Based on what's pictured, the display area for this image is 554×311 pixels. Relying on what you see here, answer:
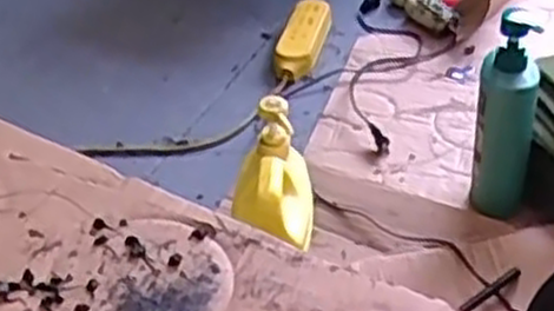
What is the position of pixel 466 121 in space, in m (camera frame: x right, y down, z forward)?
(0.255, -0.045, 1.263)

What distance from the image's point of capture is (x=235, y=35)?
1.464 meters

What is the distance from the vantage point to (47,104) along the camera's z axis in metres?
1.393

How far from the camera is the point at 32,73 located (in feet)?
4.615

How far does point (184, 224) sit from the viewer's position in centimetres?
63.2

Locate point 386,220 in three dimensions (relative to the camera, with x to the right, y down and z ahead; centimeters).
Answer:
(12.9, 7.7, 111.1)

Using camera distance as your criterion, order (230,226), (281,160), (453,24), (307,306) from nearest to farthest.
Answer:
1. (307,306)
2. (230,226)
3. (281,160)
4. (453,24)

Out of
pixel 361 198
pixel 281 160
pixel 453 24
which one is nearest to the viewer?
pixel 281 160

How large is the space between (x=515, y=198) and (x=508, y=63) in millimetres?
170

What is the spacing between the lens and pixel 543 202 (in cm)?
107.2

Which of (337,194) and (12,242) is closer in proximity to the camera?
(12,242)

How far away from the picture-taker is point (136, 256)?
0.610 m

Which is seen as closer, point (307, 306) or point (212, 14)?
point (307, 306)

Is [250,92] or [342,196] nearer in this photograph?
[342,196]

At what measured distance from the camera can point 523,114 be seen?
1047mm

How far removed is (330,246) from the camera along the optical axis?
1.087m

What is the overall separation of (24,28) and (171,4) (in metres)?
0.244

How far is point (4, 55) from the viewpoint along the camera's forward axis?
4.678 feet

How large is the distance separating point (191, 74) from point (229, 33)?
120 millimetres

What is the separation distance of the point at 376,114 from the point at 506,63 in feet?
0.958

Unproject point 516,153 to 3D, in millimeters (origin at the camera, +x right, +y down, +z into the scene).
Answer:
(274, -2, 1069)

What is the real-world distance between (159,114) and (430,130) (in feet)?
1.266

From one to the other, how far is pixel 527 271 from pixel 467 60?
0.467 meters
